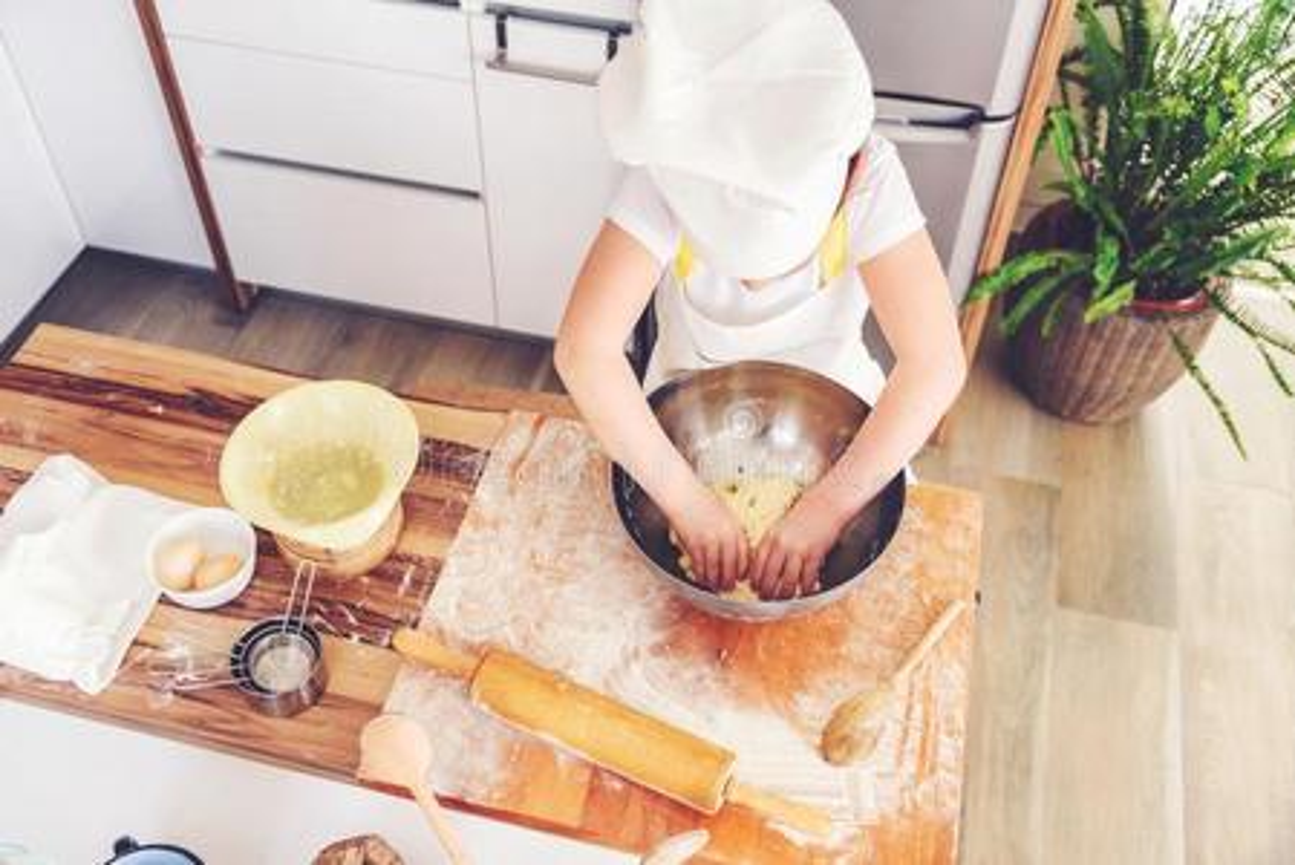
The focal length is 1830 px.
Planning a pinch grasp on the small white bowl near x=211, y=543: how wide is it? [cm] Spell it out. Eleven centimetres.
Compare the depth of the wooden rolling pin near x=607, y=733 and the metal mixing bowl near x=754, y=448. Which is farther? The metal mixing bowl.
Longest side of the wooden rolling pin near x=607, y=733 — how long? [cm] Spell it out. Forty-two centimetres.
I need the width of the wicker planter basket near x=1106, y=350. [cm] Spell it out. Thirty-two centimetres.
Would the metal mixing bowl near x=754, y=448 go between two walls 47 centimetres apart? Yes.
Let me know the depth of the small white bowl near x=211, y=543. [cm] Spell it out. One hundred eighty centimetres.
